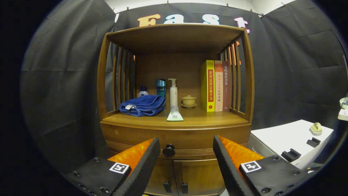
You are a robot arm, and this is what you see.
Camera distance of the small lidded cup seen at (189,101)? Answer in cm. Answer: I'd say 60cm.
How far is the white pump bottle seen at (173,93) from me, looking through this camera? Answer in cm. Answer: The depth is 64cm.
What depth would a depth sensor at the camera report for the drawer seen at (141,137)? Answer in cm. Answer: Depth: 34cm.
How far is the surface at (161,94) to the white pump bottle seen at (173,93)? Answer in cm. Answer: About 6cm, straight-line.
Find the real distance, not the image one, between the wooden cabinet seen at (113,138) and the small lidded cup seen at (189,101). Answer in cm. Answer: Around 42cm.
